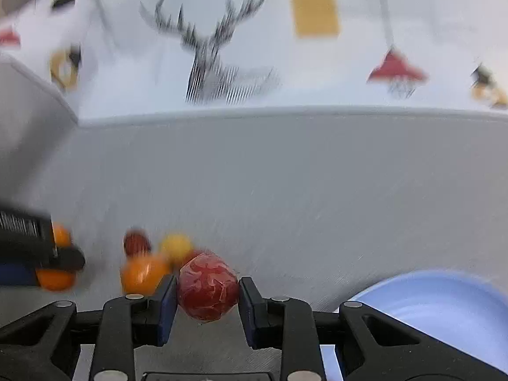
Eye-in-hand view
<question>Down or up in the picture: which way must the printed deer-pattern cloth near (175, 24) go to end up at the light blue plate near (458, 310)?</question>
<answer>down</answer>
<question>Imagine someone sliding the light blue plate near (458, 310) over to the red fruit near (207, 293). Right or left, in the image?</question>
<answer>left</answer>
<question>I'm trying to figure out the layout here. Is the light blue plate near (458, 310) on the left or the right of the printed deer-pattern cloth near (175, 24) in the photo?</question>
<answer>right</answer>
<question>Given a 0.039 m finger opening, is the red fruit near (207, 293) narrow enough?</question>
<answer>yep</answer>
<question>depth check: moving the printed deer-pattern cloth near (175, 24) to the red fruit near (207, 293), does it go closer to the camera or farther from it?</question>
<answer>closer</answer>
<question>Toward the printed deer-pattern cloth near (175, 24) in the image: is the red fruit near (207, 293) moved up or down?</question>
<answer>up</answer>
